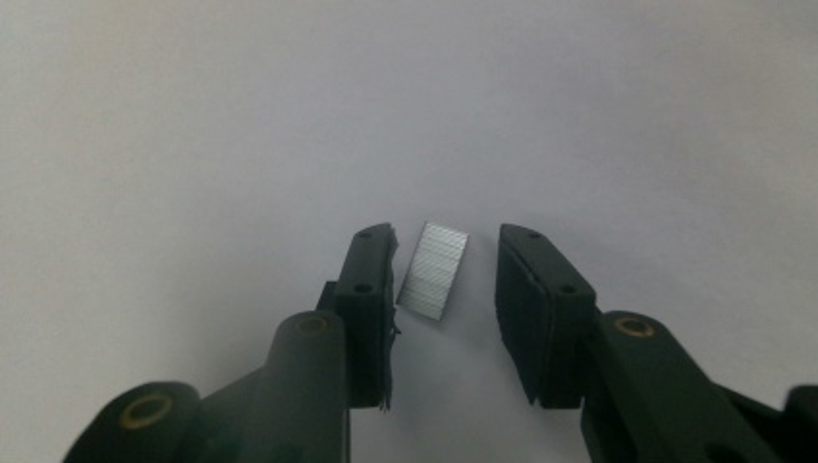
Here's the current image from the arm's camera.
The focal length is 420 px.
What's the minimum gripper opening that fits around the staple strip near [435, 269]?
Approximately 0.5 inches.
What depth does the camera see the staple strip near [435, 269] at?
Approximately 4.4 inches.
Actual length of the staple strip near [435, 269], please.
It measures roughly 0.9 inches.
